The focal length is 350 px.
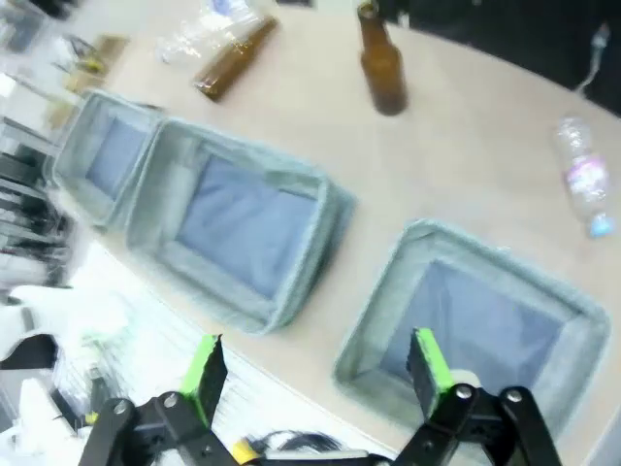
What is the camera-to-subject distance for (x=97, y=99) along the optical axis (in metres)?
0.641

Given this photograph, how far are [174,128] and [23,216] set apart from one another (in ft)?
7.275

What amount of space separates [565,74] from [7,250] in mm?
2631

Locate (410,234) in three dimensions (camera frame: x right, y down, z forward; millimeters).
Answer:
(117, -6, 397)

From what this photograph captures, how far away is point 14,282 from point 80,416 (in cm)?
145.6

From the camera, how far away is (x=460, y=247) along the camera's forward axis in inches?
15.92

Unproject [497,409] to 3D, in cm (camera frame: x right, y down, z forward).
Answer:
(5.8, 5.2, 8.8)

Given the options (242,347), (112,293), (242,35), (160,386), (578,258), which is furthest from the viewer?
(112,293)

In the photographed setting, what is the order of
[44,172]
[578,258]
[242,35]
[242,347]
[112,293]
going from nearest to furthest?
[578,258], [242,347], [242,35], [112,293], [44,172]

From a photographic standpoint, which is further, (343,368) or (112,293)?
(112,293)

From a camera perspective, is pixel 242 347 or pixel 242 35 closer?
pixel 242 347

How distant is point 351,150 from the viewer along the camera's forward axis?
0.495 meters

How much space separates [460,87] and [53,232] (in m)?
2.308

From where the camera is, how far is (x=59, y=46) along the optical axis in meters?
2.030

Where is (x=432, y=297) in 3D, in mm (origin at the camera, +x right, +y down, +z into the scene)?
(155, 73, 422)

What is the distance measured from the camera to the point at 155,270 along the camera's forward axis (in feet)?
1.561

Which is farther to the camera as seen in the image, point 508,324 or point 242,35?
point 242,35

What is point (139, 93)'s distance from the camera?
2.186ft

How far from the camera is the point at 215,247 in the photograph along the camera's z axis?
53.5 centimetres

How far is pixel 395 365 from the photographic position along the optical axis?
42.3 cm

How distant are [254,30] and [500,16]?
1.356 feet

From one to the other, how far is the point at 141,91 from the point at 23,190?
5.635 feet

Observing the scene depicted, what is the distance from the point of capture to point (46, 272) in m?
1.796
